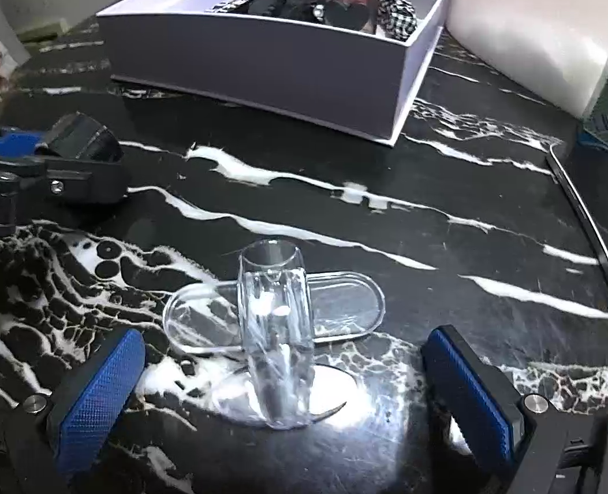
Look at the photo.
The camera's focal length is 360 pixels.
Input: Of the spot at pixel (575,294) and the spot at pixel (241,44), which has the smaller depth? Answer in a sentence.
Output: That would be the spot at pixel (575,294).
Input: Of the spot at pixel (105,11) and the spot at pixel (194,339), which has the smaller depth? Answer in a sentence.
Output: That would be the spot at pixel (194,339).
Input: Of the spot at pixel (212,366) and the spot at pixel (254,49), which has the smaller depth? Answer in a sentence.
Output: That would be the spot at pixel (212,366).
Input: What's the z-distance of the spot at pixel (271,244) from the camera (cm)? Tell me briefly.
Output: Around 14.3 centimetres.
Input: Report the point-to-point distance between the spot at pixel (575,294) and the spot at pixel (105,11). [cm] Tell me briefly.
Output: Straight line: 33.7 centimetres.
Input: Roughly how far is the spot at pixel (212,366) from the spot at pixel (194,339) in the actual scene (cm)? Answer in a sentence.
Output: They're about 1.2 centimetres apart.
